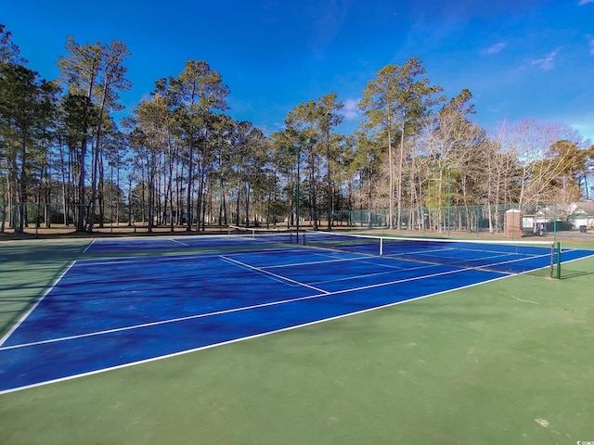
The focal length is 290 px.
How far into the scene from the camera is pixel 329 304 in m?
5.54

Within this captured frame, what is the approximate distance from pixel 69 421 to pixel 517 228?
28.3 meters

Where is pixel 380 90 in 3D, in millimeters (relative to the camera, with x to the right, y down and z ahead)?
(8706, -13708, 29953)

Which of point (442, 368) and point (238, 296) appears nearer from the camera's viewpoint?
point (442, 368)

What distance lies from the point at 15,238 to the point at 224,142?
22.6 metres

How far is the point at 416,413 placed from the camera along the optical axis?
2352 millimetres

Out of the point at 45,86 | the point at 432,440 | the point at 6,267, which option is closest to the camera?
the point at 432,440

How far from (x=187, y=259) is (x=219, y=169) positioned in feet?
93.5

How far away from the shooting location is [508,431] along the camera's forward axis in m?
2.16

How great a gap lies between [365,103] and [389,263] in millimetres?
25005

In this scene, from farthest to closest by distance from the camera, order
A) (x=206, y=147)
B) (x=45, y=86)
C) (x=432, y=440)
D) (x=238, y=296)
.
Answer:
1. (x=206, y=147)
2. (x=45, y=86)
3. (x=238, y=296)
4. (x=432, y=440)

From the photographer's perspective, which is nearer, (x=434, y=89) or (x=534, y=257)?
(x=534, y=257)

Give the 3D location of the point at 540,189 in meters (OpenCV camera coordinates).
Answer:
(22.34, -3.02, 26.50)

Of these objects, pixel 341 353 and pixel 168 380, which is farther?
pixel 341 353

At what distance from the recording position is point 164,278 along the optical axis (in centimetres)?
796

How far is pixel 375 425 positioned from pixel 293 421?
63cm

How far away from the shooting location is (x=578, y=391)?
2674mm

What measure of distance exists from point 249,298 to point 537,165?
32602 mm

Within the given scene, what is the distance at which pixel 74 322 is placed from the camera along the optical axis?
4645 millimetres

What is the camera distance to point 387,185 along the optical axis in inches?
1441

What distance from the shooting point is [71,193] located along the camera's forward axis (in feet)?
136

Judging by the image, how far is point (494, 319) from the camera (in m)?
4.71

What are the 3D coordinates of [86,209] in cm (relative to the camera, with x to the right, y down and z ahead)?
(-2151, -138, 2956)
